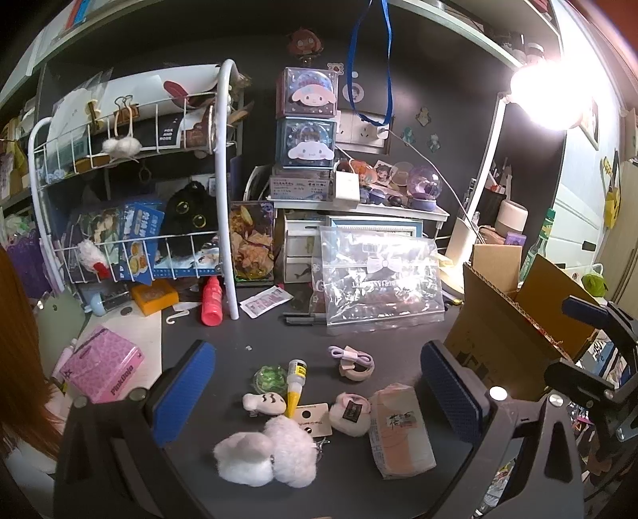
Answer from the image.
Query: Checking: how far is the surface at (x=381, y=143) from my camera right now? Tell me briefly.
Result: 52.5 cm, roughly.
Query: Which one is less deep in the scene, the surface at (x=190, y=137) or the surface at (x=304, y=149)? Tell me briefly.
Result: Going with the surface at (x=190, y=137).
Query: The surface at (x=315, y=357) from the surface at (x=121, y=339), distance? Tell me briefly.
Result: Approximately 27.8 cm.
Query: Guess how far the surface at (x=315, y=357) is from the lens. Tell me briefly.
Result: Approximately 31.8 cm.
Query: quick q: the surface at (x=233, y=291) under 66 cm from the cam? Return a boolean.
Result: True
